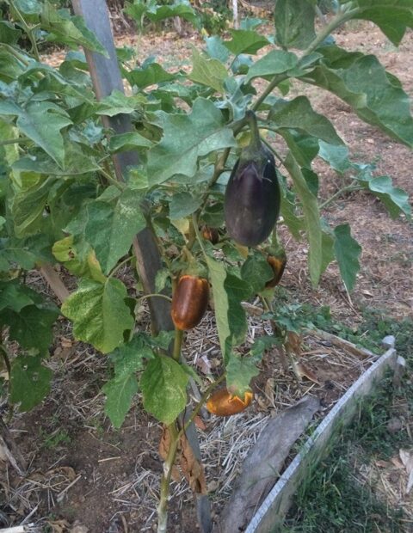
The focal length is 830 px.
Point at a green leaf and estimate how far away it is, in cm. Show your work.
Pixel: (309, 217)
Opposite edges: (290, 152), (316, 284)
Apparent size = √((316 − 290)² + (284 − 152)²) = 135 px
Physical size ≈ 17.7 cm
Depth = focal length × physical size / apparent size = 830 × 17.7 / 135 = 108.8 cm
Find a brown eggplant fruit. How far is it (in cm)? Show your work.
Pixel: (189, 302)
Opposite edges: (182, 329), (196, 276)
Apparent size = √((196 − 182)² + (329 − 276)²) = 55 px
Physical size ≈ 8.8 cm
Depth = focal length × physical size / apparent size = 830 × 8.8 / 55 = 132.8 cm
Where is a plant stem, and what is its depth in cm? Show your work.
Pixel: (340, 192)
Opposite edges: (319, 206), (356, 184)
Apparent size = √((356 − 319)² + (206 − 184)²) = 43 px
Physical size ≈ 8.3 cm
Depth = focal length × physical size / apparent size = 830 × 8.3 / 43 = 160.2 cm
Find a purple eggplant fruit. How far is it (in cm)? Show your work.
Pixel: (253, 192)
Opposite edges: (248, 244), (253, 113)
Apparent size = √((253 − 248)² + (244 − 113)²) = 131 px
Physical size ≈ 17.4 cm
Depth = focal length × physical size / apparent size = 830 × 17.4 / 131 = 110.2 cm
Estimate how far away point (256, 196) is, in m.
1.10
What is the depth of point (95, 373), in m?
2.21
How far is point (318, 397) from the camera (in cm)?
203.9
